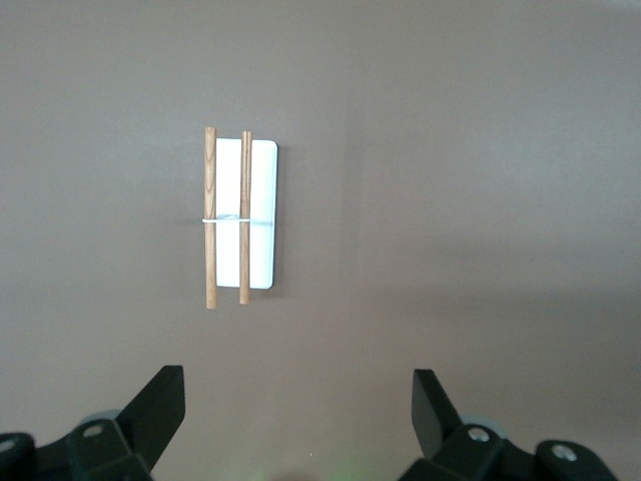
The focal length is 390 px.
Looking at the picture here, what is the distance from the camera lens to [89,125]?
628 mm

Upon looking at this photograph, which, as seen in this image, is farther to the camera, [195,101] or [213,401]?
[213,401]

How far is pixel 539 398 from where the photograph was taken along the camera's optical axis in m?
0.655

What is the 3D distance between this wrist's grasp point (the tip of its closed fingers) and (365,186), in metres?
0.490

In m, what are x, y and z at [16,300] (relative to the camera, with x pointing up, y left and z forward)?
(-0.096, 0.535, 0.671)

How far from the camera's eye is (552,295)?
2.068 ft

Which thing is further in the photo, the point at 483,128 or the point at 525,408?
the point at 525,408

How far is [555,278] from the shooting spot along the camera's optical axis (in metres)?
0.626

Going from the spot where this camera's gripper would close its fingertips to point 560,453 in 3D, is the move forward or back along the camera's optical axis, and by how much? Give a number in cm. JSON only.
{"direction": "back", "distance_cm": 6.8}

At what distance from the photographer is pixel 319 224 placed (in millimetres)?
634

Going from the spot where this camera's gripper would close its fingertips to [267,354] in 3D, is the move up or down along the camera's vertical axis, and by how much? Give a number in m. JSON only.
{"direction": "down", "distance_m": 0.126}

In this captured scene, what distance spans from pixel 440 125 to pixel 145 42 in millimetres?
482

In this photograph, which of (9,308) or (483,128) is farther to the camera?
(9,308)

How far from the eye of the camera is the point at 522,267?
627 mm

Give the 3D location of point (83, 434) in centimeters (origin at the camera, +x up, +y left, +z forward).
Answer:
(-5.2, 6.6, 10.5)

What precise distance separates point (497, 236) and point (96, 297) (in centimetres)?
68.1

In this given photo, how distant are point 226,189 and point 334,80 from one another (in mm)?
243

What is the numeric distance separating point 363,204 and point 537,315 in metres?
0.341

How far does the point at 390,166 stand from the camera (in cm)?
61.7

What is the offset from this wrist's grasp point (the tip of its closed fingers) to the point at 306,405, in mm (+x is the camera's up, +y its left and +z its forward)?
(-218, 19, 511)

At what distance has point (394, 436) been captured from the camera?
67.6 centimetres

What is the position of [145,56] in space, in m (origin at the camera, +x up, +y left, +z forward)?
(0.298, 0.282, 0.610)

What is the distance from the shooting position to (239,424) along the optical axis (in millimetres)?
686

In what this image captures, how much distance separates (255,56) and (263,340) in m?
0.461

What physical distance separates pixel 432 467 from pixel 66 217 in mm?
732
